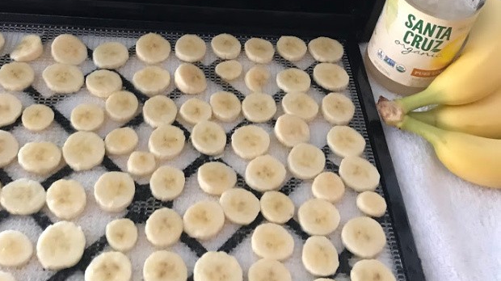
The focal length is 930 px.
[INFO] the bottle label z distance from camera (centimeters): 64
